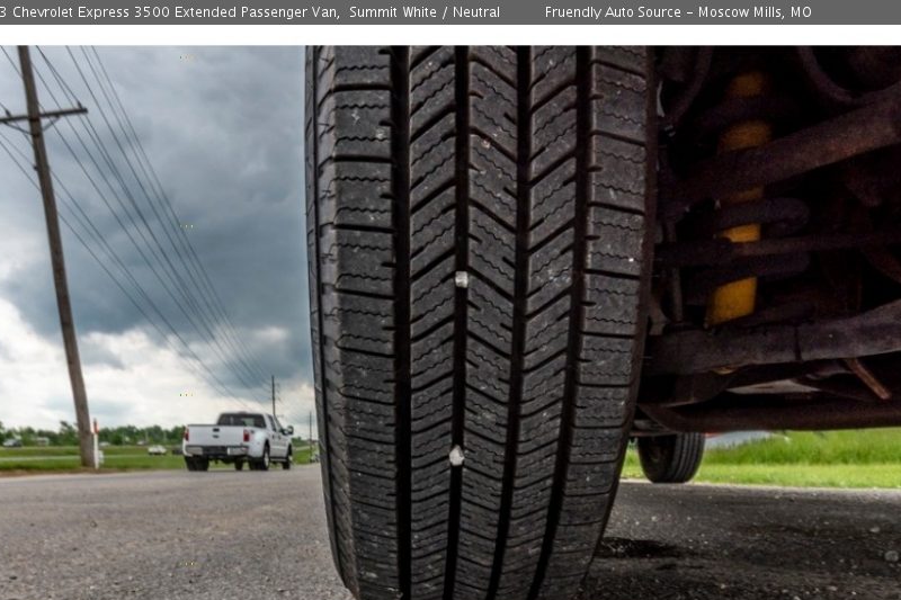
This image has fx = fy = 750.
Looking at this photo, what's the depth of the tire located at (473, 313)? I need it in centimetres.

58.4 cm

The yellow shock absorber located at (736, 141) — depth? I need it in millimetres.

700 mm

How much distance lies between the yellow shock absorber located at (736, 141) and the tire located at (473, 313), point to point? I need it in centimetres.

32.0 cm

